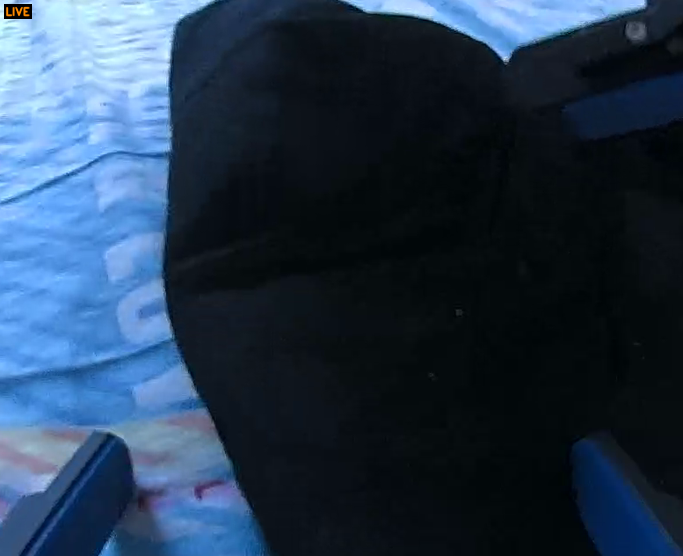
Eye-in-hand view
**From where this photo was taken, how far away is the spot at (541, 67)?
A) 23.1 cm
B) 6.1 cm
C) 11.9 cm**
C)

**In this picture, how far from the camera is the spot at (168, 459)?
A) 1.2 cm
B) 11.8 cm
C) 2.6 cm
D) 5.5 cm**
B)

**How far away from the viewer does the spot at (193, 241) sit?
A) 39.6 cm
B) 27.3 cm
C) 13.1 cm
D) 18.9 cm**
C)

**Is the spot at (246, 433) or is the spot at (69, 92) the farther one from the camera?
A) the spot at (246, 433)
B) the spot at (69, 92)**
B)

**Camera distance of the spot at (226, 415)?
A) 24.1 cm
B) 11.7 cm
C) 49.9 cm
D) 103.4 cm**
B)

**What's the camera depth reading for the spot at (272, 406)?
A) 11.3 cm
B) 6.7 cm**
A)

